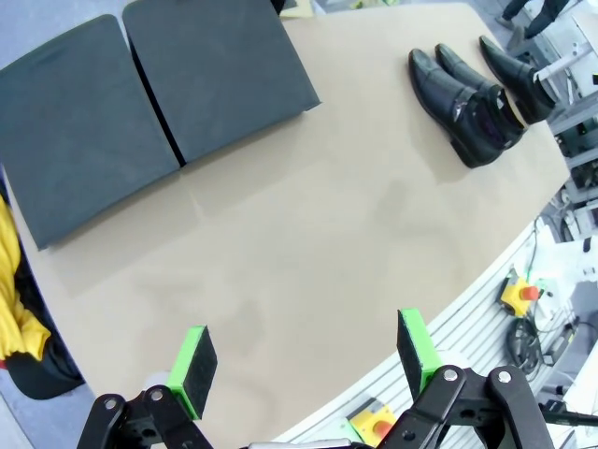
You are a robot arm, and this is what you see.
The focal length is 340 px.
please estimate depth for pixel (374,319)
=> About 0.505 m.
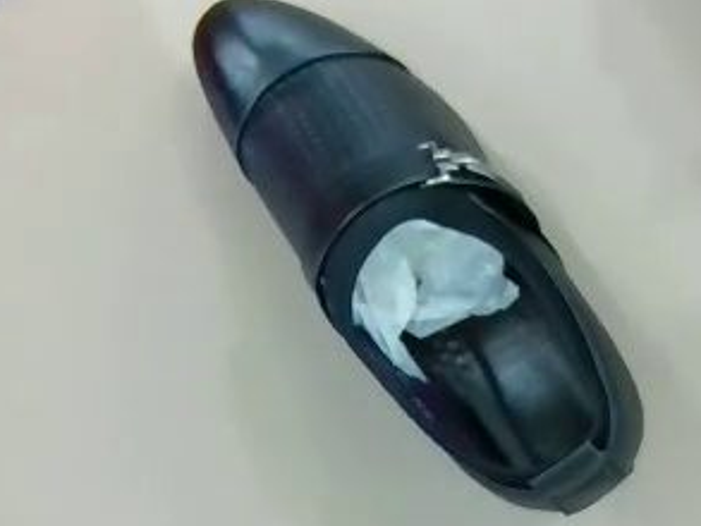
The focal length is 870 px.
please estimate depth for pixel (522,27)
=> About 0.386 m.
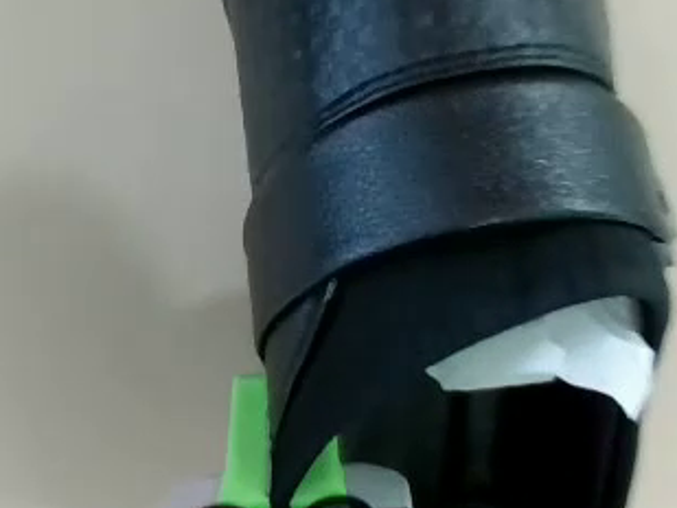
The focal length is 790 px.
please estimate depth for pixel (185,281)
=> About 0.238 m.
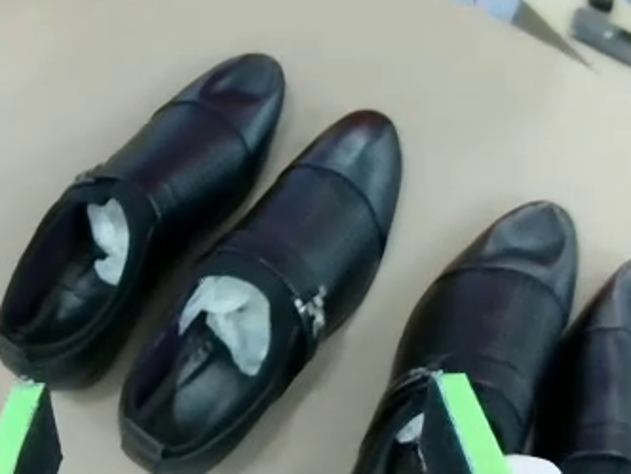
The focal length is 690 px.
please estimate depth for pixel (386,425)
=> About 0.359 m.
